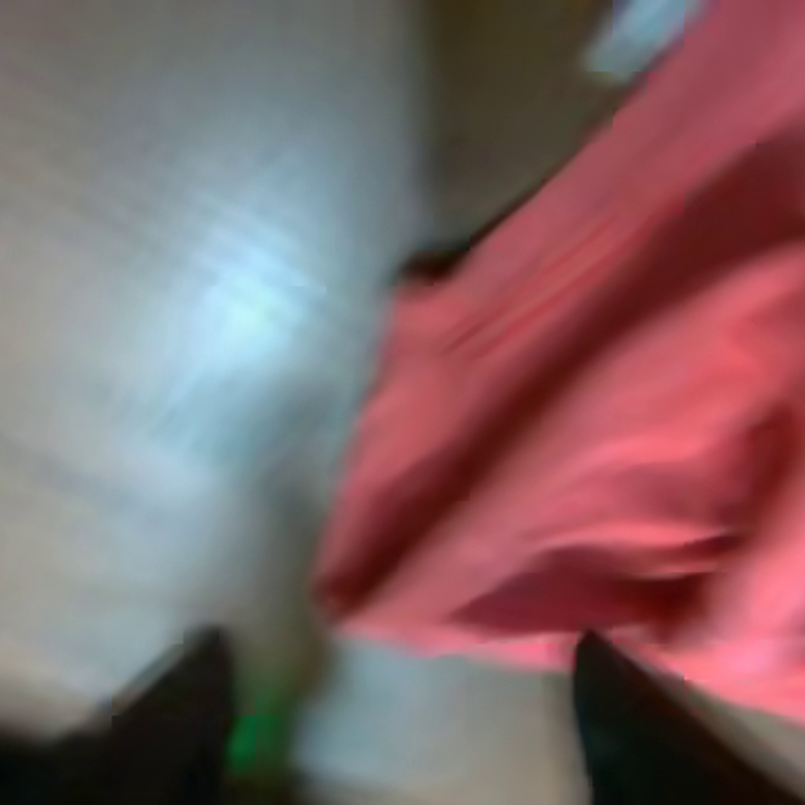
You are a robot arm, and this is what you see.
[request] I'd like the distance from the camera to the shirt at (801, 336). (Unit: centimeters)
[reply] 16.1 centimetres.
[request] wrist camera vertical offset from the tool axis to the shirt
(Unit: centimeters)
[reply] Roughly 1.5 centimetres up.
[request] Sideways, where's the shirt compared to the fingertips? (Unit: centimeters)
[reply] About 8.9 centimetres right.
